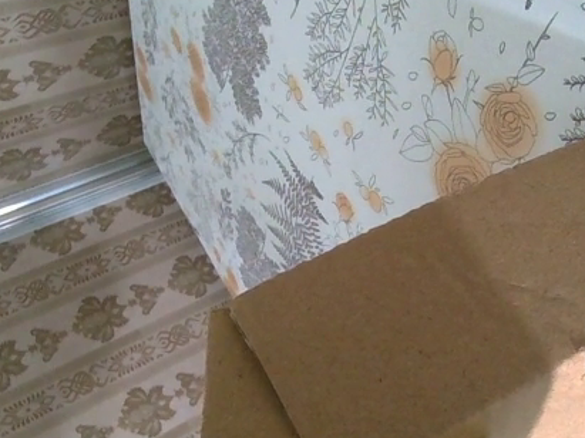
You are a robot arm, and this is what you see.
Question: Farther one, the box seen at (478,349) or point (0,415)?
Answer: Point (0,415)

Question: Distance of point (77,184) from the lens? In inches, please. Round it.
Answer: 32 in

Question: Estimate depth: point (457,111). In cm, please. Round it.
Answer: 23 cm

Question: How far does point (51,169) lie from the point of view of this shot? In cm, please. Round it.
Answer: 78 cm

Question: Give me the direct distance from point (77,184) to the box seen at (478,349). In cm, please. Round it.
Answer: 80 cm

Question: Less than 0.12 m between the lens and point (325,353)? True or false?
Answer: True

